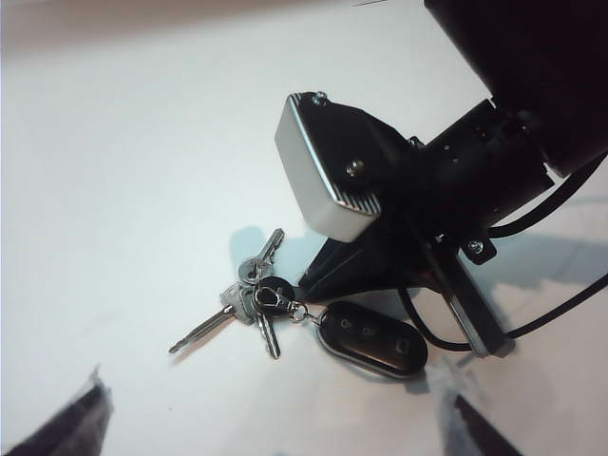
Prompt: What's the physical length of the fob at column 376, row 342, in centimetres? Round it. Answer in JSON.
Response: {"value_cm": 7}

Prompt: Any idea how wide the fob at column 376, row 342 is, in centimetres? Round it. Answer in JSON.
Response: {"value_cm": 3}

